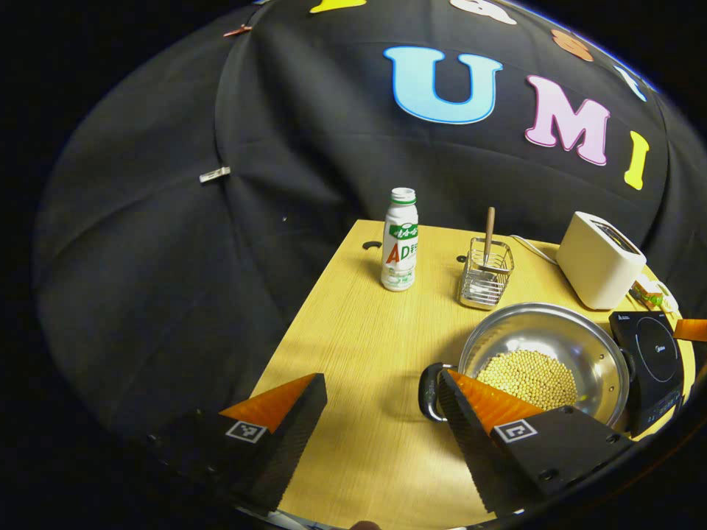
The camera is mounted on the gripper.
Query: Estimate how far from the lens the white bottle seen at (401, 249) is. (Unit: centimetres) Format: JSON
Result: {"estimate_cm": 36.7}
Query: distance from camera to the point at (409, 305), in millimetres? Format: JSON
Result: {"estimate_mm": 391}
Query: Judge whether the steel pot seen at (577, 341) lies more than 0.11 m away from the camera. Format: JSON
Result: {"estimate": true}
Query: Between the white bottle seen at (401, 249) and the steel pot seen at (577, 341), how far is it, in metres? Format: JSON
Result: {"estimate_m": 0.349}
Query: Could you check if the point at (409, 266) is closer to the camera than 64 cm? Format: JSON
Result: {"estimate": true}
